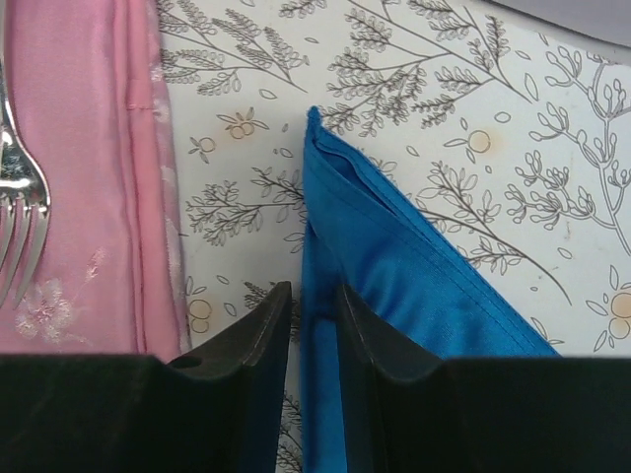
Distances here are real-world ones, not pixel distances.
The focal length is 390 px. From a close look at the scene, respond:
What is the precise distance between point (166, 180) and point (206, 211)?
0.018 metres

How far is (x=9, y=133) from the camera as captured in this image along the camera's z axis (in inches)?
5.50

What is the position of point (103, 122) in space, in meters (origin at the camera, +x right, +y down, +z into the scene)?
(-0.072, -0.040, 0.131)

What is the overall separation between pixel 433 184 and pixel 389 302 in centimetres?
5.0

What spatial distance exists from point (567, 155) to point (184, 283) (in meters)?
0.163

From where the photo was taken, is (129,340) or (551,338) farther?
(551,338)

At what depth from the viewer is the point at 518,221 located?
15.8 centimetres

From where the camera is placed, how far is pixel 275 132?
0.151 m

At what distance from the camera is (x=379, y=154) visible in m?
0.153

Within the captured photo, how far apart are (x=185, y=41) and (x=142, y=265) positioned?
8.7 centimetres

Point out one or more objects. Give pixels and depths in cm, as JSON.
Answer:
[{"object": "silver fork", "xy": [20, 197], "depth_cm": 14.2}]

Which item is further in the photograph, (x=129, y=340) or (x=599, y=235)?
(x=599, y=235)

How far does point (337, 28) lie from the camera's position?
0.150 meters

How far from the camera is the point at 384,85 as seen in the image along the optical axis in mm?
152

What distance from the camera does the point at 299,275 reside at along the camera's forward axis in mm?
154

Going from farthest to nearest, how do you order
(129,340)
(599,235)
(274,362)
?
(599,235) > (129,340) > (274,362)

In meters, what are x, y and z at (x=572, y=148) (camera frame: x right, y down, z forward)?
(0.105, -0.038, 0.158)

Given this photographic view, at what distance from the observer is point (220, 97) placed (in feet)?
0.488
